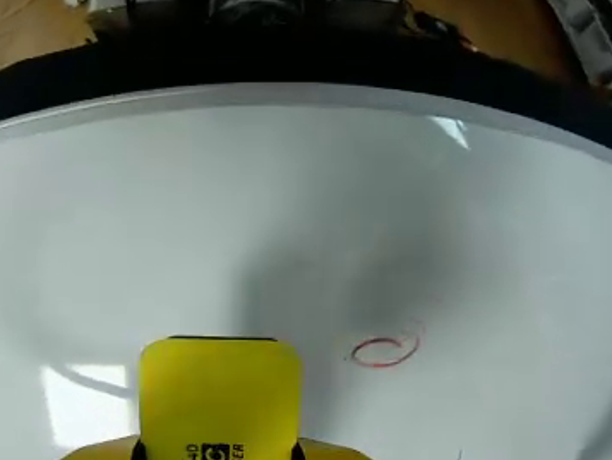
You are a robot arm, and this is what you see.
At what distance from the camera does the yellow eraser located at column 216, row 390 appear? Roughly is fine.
3 in
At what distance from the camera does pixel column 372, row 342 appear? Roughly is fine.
8 in
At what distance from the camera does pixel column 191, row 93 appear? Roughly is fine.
8 in
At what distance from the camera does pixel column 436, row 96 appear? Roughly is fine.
9 in
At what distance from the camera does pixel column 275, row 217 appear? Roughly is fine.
8 in
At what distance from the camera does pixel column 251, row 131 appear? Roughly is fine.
8 in
